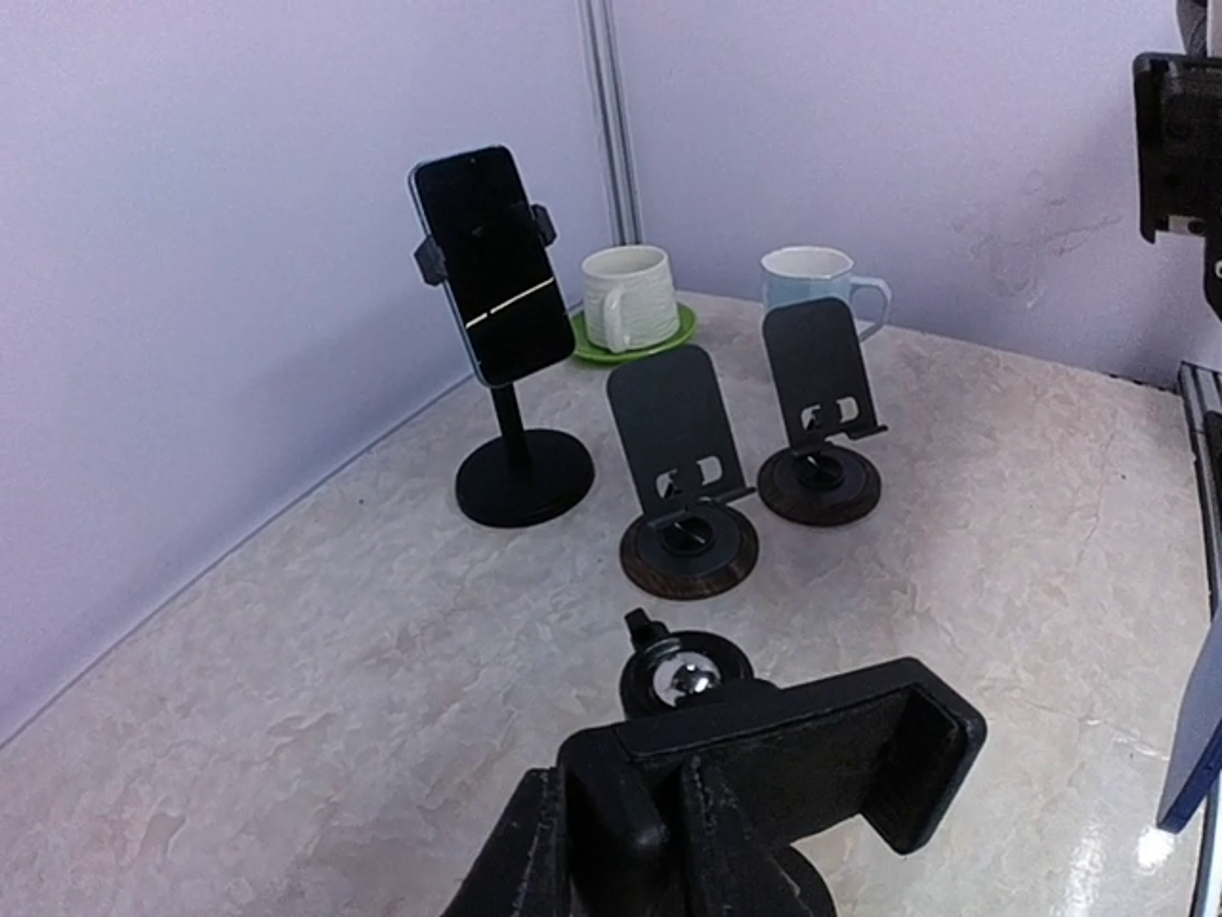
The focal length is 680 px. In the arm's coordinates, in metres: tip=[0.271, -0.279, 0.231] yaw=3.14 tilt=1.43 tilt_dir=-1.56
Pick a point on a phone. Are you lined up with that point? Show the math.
Phone: pixel (468, 195)
Where the gripper would land if lowered straight down: (621, 793)
Offset right in the image ≈ -0.083 m
Offset up in the image ≈ 0.353 m
Image right, in the arm's axes = (cos(yaw), sin(yaw)) = (cos(3.14), sin(3.14)) = (-1.000, 0.002)
Image up, in the arm's axes = (-sin(yaw), cos(yaw)) = (-0.002, -1.000)
Move = offset right × image right + offset up × image up = -0.083 × (-1.000, 0.002) + 0.353 × (-0.002, -1.000) = (0.082, -0.353) m
New position = tip + move = (0.271, -0.279) + (0.082, -0.353) = (0.353, -0.632) m
Length of the move = √(0.082² + (-0.353)²) = 0.362 m
Lined up (within 0.02 m)? 0.362 ≥ 0.02, so no
